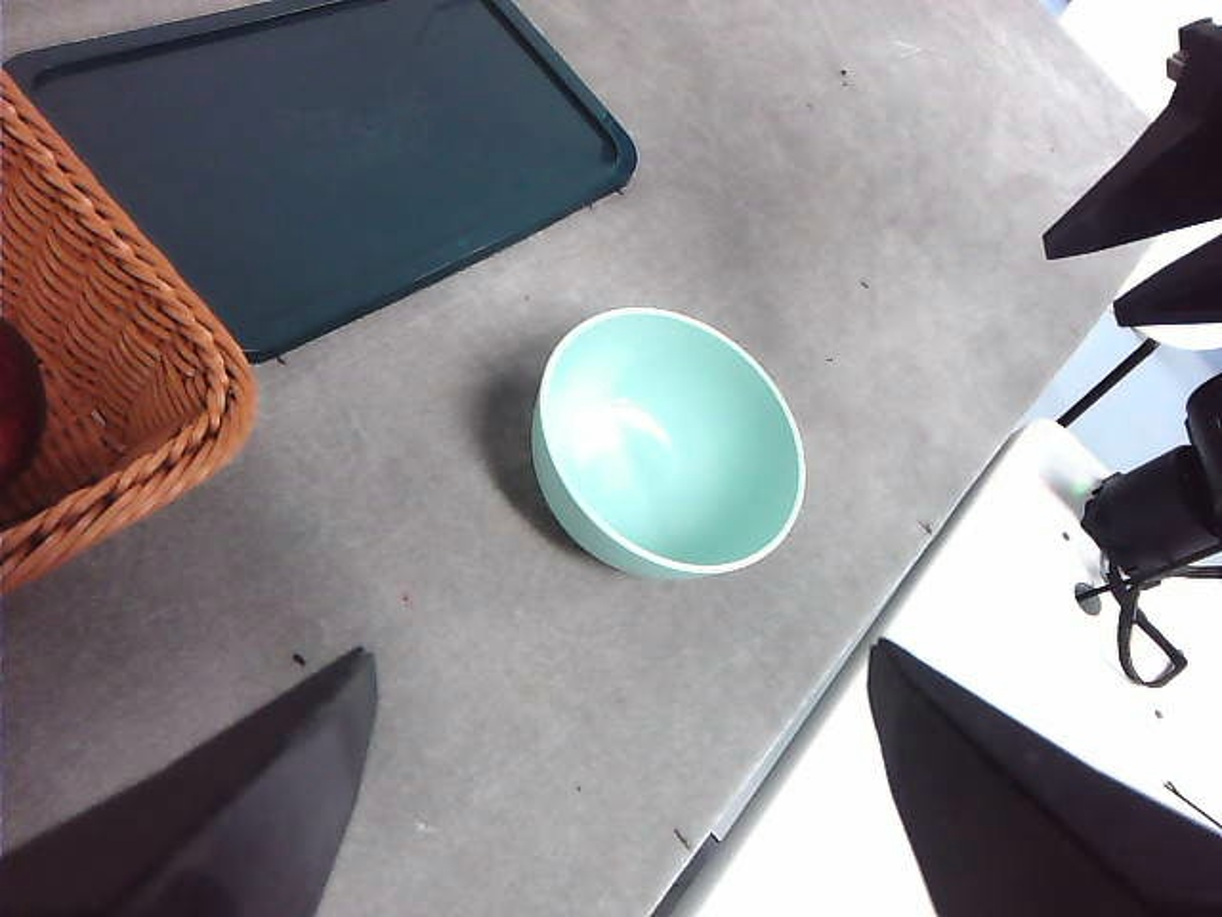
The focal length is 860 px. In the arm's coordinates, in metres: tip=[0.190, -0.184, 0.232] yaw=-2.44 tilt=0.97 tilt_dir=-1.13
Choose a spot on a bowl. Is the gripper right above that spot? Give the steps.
Bowl: pixel (663, 438)
Where the gripper would land: (400, 868)
Gap right in the image ~ 0.096 m
Gap up in the image ~ 0.190 m
Image right, in the arm's axes = (cos(yaw), sin(yaw)) = (cos(-2.44), sin(-2.44)) = (-0.764, -0.645)
Image up, in the arm's axes = (-sin(yaw), cos(yaw)) = (0.645, -0.764)
Move = gap right * image right + gap up * image up = 0.096 * (-0.764, -0.645) + 0.190 * (0.645, -0.764) = (0.049, -0.207) m
Goal = tip + move = (0.190, -0.184) + (0.049, -0.207) = (0.239, -0.391) m
Distance to move = sqrt(0.049**2 + (-0.207)**2) = 0.213 m
Lined up (within 0.02 m)? 0.213 >= 0.02, so no
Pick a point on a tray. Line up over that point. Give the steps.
Tray: pixel (319, 157)
Where the gripper would land: (400, 868)
Gap right in the image ~ -0.081 m
Gap up in the image ~ 0.293 m
Image right, in the arm's axes = (cos(yaw), sin(yaw)) = (cos(-2.44), sin(-2.44)) = (-0.764, -0.645)
Image up, in the arm's axes = (-sin(yaw), cos(yaw)) = (0.645, -0.764)
Move = gap right * image right + gap up * image up = -0.081 * (-0.764, -0.645) + 0.293 * (0.645, -0.764) = (0.251, -0.172) m
Goal = tip + move = (0.190, -0.184) + (0.251, -0.172) = (0.441, -0.356) m
Distance to move = sqrt(0.251**2 + (-0.172)**2) = 0.304 m
Lined up before moving (within 0.02 m)? 0.304 >= 0.02, so no
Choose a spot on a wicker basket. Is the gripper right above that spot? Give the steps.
Wicker basket: pixel (149, 383)
Where the gripper would land: (400, 868)
Gap right in the image ~ -0.109 m
Gap up in the image ~ 0.136 m
Image right, in the arm's axes = (cos(yaw), sin(yaw)) = (cos(-2.44), sin(-2.44)) = (-0.764, -0.645)
Image up, in the arm's axes = (-sin(yaw), cos(yaw)) = (0.645, -0.764)
Move = gap right * image right + gap up * image up = -0.109 * (-0.764, -0.645) + 0.136 * (0.645, -0.764) = (0.171, -0.034) m
Goal = tip + move = (0.190, -0.184) + (0.171, -0.034) = (0.361, -0.218) m
Distance to move = sqrt(0.171**2 + (-0.034)**2) = 0.174 m
Lined up (within 0.02 m)? 0.174 >= 0.02, so no
